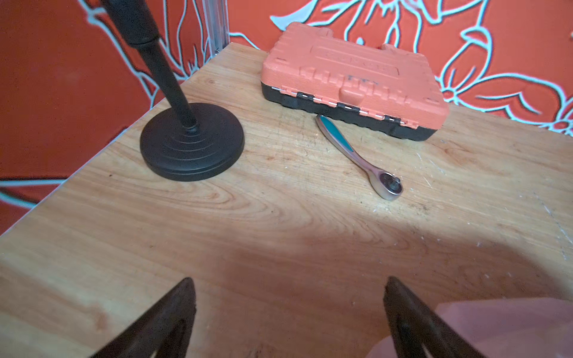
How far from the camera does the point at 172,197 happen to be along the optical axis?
0.658 feet

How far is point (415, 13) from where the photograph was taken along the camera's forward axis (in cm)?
34.5

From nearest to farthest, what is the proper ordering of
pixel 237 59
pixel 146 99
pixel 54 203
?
pixel 54 203, pixel 146 99, pixel 237 59

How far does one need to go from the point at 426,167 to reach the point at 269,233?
233mm

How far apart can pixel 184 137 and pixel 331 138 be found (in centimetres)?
18.1

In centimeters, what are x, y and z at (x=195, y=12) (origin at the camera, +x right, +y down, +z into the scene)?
(-17.3, -27.5, 36.8)

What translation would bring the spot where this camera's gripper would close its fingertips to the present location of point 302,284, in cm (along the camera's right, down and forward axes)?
(1.1, 3.8, 7.5)

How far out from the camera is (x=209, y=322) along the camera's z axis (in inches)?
5.79

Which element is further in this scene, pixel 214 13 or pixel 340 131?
pixel 214 13

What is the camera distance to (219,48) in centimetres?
42.5

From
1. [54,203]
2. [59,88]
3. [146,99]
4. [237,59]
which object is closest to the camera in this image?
[54,203]

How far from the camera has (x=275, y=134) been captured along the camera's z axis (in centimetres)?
27.5

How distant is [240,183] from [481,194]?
30.8 cm

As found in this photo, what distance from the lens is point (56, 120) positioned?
0.705 feet

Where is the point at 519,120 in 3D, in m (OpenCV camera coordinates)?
(0.470, -0.101, 0.409)

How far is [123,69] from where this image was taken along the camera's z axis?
273 millimetres

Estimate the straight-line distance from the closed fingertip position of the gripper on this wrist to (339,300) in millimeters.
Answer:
96

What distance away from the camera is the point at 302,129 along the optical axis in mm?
288

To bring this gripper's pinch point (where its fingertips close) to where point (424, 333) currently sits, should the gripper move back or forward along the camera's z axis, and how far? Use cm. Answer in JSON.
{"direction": "back", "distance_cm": 2.8}

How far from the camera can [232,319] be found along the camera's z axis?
5.91 inches

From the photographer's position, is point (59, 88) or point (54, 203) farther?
point (59, 88)

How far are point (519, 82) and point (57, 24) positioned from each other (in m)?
0.676

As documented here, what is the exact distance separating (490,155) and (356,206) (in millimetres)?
264

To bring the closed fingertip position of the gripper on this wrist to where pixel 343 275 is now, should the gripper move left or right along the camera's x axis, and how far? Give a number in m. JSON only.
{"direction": "right", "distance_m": 0.047}

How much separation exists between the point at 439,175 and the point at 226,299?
0.292m

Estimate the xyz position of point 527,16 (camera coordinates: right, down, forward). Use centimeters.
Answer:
(37.2, -22.9, 31.3)
